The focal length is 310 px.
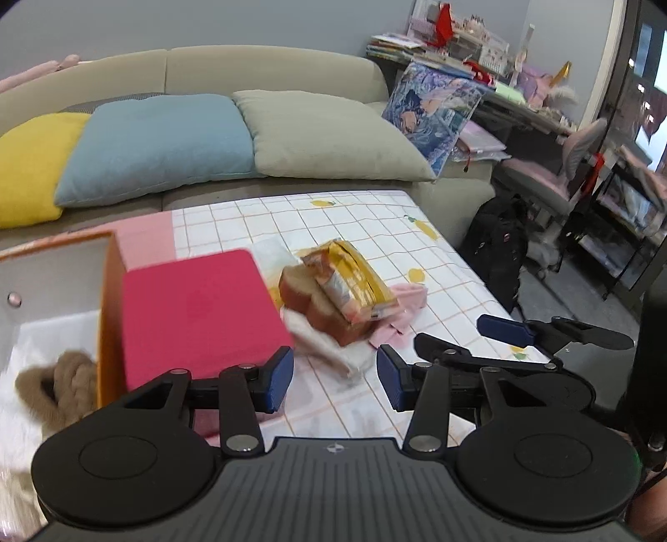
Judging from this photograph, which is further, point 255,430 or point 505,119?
point 505,119

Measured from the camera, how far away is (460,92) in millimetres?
722

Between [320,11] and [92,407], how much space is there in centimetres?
160.4

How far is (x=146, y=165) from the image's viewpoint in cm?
46.2

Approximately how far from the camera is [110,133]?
0.470 metres

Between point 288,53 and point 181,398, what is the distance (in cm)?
136.6

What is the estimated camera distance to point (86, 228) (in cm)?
43.8

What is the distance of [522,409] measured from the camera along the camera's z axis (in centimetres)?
6.4

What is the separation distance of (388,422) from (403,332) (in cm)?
12.3

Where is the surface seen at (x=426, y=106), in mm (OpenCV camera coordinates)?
(270, -512, 798)

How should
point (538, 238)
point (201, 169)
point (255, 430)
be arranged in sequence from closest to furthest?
point (255, 430)
point (201, 169)
point (538, 238)

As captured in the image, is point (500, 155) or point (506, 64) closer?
point (500, 155)

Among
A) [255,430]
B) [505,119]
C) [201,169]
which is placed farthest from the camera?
[505,119]

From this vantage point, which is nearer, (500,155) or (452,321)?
(452,321)

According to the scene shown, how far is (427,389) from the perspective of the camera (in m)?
0.085

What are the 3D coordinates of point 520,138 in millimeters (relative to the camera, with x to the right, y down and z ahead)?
(1258, -952, 1680)

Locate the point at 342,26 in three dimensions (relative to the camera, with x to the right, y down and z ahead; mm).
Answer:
(34, -1223, 1136)

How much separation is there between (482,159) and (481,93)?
0.786ft

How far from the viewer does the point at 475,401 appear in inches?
3.44

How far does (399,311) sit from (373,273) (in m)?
0.055

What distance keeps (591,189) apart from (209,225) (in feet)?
5.219

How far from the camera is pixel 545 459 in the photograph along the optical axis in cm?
4.6

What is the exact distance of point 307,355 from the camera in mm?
327
